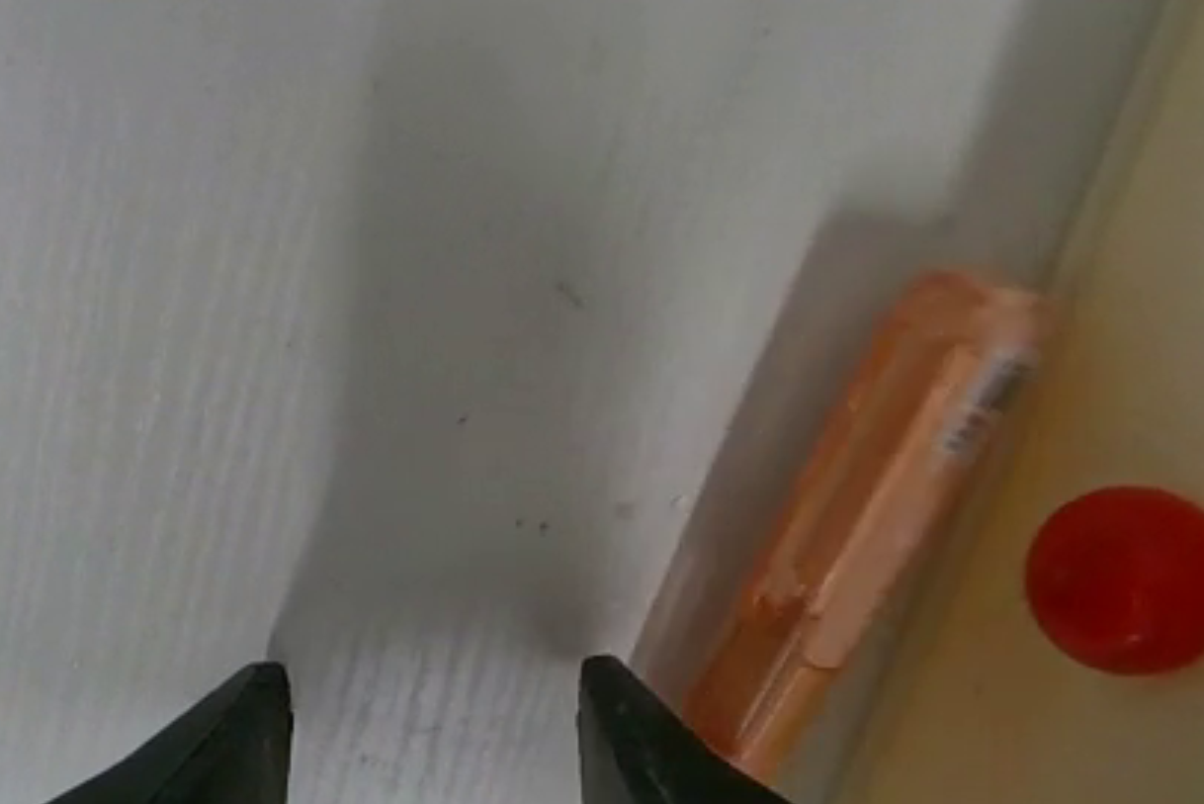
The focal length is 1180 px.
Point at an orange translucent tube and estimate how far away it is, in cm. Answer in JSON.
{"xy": [953, 354], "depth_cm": 13.0}
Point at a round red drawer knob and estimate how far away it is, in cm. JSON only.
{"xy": [1131, 577], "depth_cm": 11.5}
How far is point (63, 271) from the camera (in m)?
0.13
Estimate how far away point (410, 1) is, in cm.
12.2
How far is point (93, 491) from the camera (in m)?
0.14
